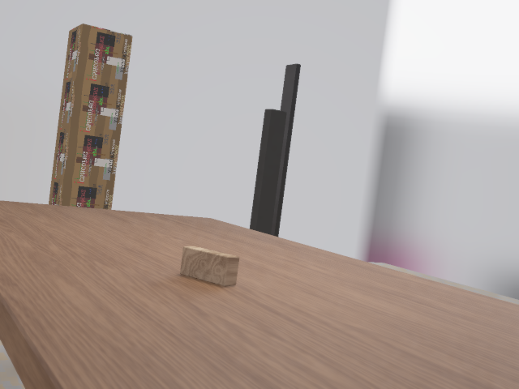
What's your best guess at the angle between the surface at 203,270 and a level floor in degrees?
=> ~90 deg
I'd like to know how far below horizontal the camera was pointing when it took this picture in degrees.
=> ~2 deg
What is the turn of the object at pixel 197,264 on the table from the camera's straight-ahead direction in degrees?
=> ~54 deg
